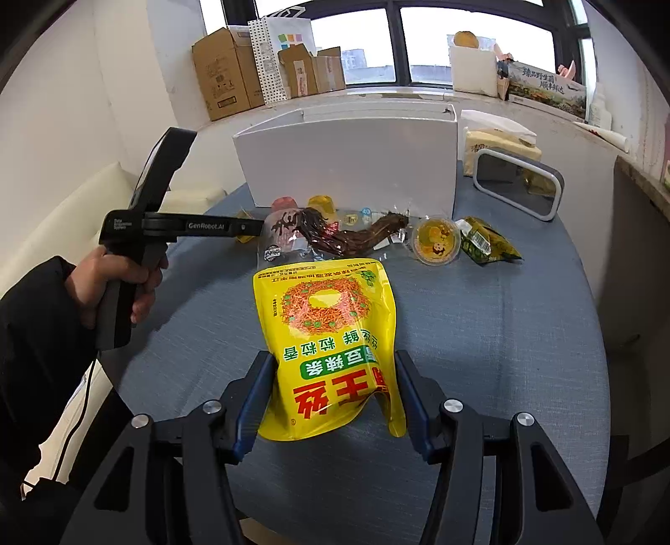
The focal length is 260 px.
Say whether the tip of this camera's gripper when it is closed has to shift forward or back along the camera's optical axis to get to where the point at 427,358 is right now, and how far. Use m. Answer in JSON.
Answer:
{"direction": "forward", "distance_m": 0.035}

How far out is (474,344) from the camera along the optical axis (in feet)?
0.53

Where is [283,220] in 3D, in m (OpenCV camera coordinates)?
(-0.049, -0.072, 0.258)

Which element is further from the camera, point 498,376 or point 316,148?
point 316,148

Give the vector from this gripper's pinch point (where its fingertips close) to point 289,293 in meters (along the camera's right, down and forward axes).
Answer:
(-0.023, -0.035, 0.008)

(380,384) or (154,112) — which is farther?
(154,112)

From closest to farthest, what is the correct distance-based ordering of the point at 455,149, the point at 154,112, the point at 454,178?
the point at 455,149 < the point at 454,178 < the point at 154,112

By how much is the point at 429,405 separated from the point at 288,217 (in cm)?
22.8

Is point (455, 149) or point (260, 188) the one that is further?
point (260, 188)

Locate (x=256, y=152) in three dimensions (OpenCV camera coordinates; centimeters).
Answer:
(-9.9, -18.2, 29.8)

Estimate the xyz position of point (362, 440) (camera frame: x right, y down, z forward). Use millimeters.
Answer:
(19, 89, 134)

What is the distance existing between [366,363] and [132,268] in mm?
198

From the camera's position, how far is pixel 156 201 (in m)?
0.17

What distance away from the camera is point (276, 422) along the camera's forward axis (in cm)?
9.6

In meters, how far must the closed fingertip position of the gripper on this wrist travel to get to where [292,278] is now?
0.05

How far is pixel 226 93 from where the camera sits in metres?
0.71

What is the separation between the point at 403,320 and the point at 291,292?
9.5 cm

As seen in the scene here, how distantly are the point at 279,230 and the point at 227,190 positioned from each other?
0.77 meters

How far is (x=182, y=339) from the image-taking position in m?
0.21

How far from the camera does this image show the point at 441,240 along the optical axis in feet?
0.70

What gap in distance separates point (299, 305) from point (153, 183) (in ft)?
0.55

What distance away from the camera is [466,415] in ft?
0.22

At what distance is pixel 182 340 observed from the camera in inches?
8.23

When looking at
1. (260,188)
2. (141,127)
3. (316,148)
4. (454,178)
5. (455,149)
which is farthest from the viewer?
(141,127)

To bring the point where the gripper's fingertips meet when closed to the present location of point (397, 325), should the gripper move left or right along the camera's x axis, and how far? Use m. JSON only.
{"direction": "right", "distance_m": 0.049}

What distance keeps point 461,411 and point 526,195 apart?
33.3 cm

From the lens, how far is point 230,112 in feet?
2.56
